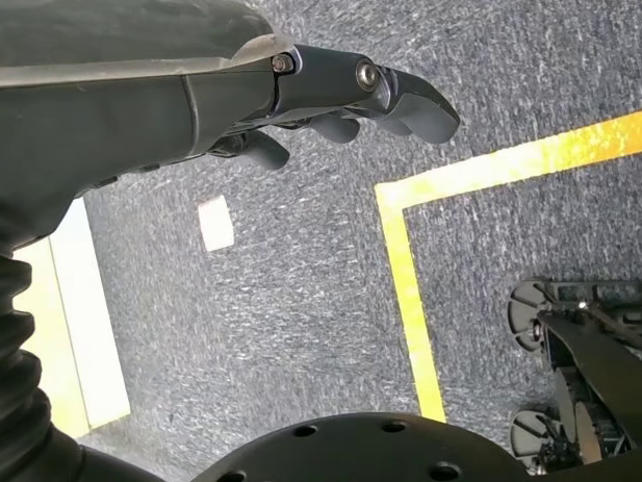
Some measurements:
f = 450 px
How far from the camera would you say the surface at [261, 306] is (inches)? 33.8 in
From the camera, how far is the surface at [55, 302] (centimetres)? 109.1 cm
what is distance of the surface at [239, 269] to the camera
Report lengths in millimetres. 888 mm
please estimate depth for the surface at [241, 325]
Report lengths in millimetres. 893 mm
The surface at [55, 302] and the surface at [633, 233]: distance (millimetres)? 1171 mm
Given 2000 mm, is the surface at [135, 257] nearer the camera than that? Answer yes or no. yes
